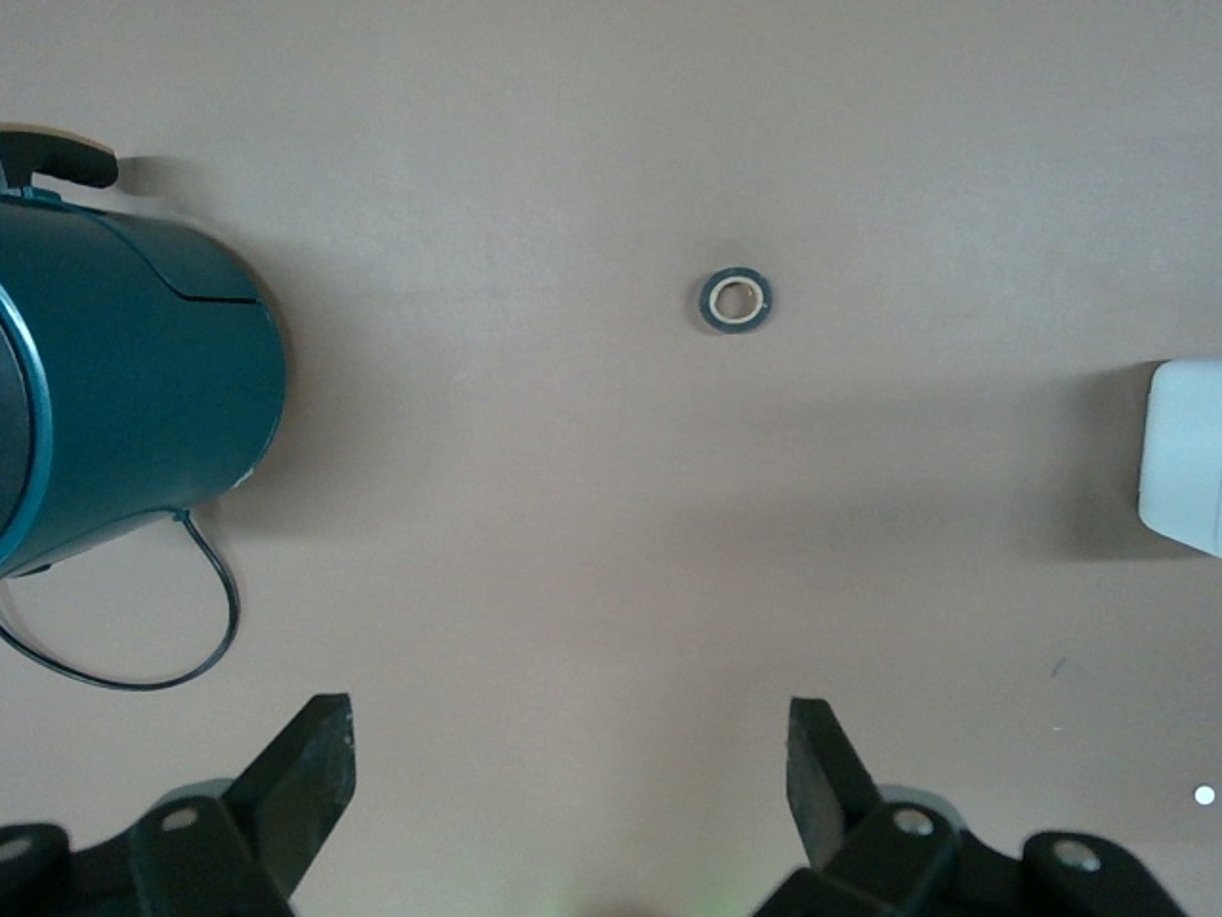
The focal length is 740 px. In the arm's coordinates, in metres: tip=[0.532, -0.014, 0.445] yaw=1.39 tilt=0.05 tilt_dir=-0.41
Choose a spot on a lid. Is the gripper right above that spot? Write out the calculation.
Lid: at (14, 402)
Where the gripper would land: (611, 468)
Offset right in the picture ≈ -0.280 m
Offset up in the picture ≈ 0.071 m
Picture right, in the arm's axes = (cos(yaw), sin(yaw)) = (cos(1.39), sin(1.39)) = (0.180, 0.984)
Picture up, in the arm's axes = (-sin(yaw), cos(yaw)) = (-0.984, 0.180)
Move = offset right × picture right + offset up × picture up = -0.280 × (0.180, 0.984) + 0.071 × (-0.984, 0.180) = (-0.120, -0.263) m
Target = tip + move = (0.532, -0.014) + (-0.120, -0.263) = (0.412, -0.277) m
Length of the move = √((-0.120)² + (-0.263)²) = 0.289 m
Lined up (within 0.02 m)? 0.289 ≥ 0.02, so no
